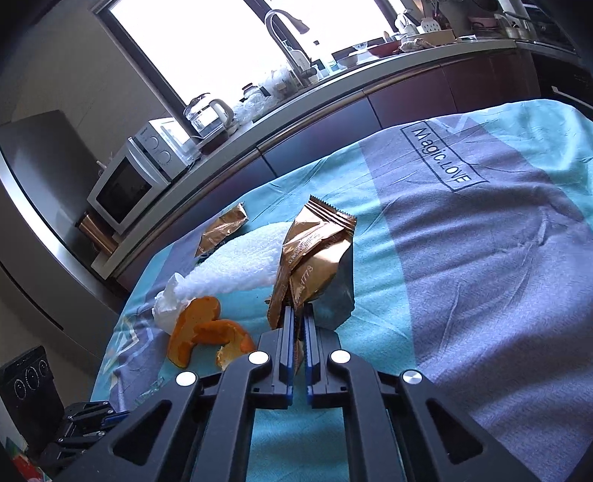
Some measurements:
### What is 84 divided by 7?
12

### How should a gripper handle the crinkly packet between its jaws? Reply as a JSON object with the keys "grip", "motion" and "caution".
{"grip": "light but secure pinch", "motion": "lift slowly and straight up", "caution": "avoid squeezing hard, as the thin packet may crumple or slip"}

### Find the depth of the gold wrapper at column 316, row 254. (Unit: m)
0.115 m.

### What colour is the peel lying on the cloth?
Orange

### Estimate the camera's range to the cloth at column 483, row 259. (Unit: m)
0.112 m.

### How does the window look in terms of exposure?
Overexposed, blown out to white

